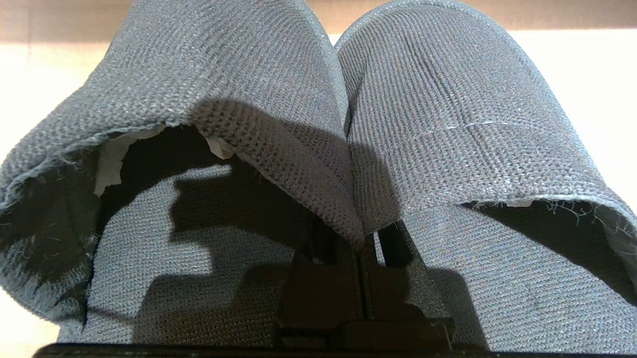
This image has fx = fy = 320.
* **pixel column 67, row 16 depth estimate:** 0.61 m
* **est. distance pixel column 16, row 33 to pixel column 611, row 18:** 1.15 m
* **sensor-to-pixel column 548, row 40 distance:** 0.62 m
* **camera range to pixel column 22, row 72:** 0.61 m
* **pixel column 16, row 33 distance to camera:** 0.61 m
* **true distance pixel column 586, row 105 to pixel column 67, row 16:** 1.01 m
* **d(pixel column 63, row 90, pixel column 548, row 40):** 0.94 m
